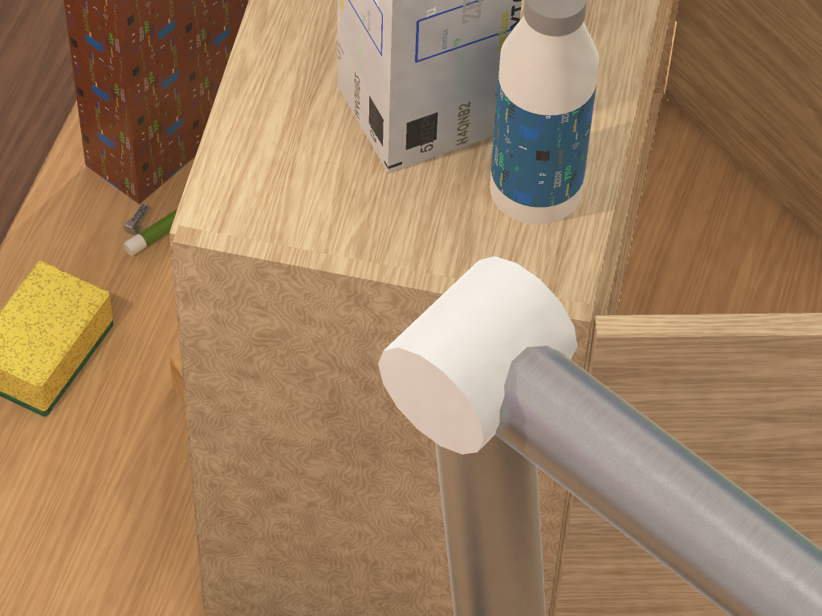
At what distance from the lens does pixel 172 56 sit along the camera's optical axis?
178.4 cm

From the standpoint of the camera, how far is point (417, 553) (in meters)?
1.54

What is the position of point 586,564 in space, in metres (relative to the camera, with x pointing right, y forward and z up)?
(0.103, 1.500, -0.150)

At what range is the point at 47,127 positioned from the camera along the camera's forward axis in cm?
295.3

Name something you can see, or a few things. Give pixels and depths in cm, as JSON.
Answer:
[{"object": "sponge", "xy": [49, 335], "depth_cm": 175.0}, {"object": "bottle", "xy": [543, 112], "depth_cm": 127.0}]

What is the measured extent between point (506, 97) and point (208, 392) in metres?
0.28

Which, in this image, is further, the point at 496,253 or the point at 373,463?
the point at 373,463

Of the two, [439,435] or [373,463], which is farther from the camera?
[373,463]

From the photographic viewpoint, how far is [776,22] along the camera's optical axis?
1759 mm

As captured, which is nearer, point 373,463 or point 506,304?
point 506,304

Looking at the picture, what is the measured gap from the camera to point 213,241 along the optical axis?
4.376ft

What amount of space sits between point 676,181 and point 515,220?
56.4 cm

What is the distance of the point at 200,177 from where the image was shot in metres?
1.36

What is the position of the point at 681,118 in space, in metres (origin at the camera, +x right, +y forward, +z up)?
(0.204, 1.926, 0.143)

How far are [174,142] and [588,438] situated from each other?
80.6 cm

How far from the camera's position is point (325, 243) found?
1335 millimetres

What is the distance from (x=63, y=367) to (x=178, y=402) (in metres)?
0.08

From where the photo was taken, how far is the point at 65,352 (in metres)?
1.74
